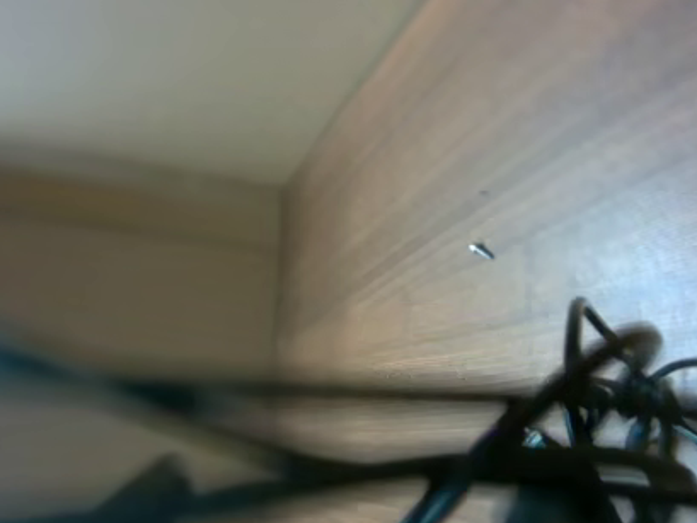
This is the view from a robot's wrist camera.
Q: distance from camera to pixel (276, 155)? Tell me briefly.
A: Maybe 87.4 cm.
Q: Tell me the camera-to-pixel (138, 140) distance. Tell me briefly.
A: Approximately 82.9 cm.
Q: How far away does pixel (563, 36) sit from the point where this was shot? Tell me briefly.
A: 35.8 cm, roughly.
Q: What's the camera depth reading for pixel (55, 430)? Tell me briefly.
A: It's about 78.7 cm away.
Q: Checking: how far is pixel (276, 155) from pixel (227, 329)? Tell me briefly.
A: 29.1 cm or so.
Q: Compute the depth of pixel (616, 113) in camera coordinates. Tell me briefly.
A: About 31.1 cm from the camera.
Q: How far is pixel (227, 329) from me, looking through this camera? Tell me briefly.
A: Approximately 90.1 cm.
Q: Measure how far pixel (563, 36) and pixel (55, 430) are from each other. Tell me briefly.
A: 80.6 cm or so.
